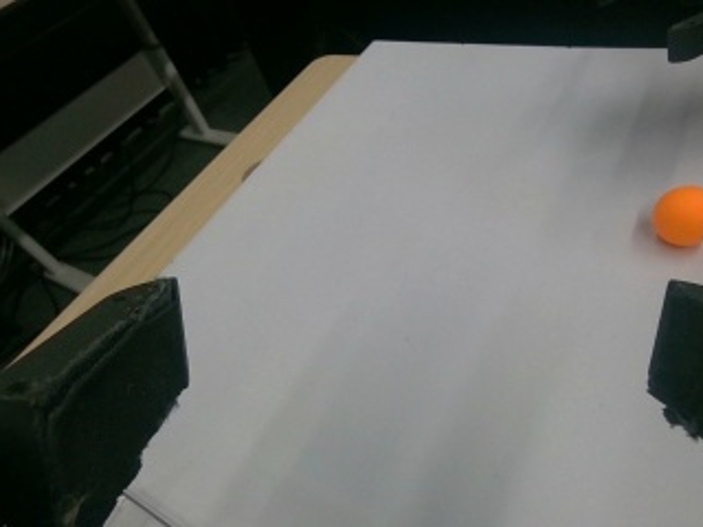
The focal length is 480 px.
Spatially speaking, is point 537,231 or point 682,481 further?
point 537,231

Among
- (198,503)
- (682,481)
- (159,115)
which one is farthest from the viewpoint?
(159,115)

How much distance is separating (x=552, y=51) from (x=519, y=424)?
0.422 m

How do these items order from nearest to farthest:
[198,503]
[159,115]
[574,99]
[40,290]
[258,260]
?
[198,503], [258,260], [574,99], [40,290], [159,115]

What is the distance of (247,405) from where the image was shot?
32.7 centimetres

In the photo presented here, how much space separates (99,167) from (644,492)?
2149 mm

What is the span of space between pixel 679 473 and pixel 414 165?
309 mm

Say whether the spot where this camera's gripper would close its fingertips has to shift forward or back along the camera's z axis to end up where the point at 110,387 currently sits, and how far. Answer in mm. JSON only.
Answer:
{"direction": "back", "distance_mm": 49}

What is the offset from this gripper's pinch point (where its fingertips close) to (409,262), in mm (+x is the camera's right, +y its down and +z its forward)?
(30, -7, 258)

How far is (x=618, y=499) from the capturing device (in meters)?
0.235

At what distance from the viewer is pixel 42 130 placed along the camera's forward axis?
155.9cm

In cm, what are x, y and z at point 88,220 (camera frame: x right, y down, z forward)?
(-93.7, -15.4, 174.0)

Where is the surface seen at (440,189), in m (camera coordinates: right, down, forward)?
(0.079, -0.065, 0.415)

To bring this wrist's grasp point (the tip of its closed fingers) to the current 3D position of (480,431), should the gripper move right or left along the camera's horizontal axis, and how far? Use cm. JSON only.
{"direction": "right", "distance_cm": 5.9}

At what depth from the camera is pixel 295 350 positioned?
0.345 m

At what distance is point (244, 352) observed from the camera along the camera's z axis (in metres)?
0.356

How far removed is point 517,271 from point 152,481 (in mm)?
282

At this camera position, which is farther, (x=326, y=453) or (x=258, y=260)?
(x=258, y=260)

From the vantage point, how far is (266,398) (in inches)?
12.83

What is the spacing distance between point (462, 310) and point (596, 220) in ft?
0.415

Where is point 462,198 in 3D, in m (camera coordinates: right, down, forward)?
(0.094, -0.055, 0.399)

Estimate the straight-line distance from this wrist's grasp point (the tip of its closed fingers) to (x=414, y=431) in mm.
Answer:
198

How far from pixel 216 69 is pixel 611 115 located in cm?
219.2

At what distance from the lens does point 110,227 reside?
1686 millimetres

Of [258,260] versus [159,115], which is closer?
[258,260]

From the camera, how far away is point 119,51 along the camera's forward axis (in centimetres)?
169.9

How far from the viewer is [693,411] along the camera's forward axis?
7.6 centimetres
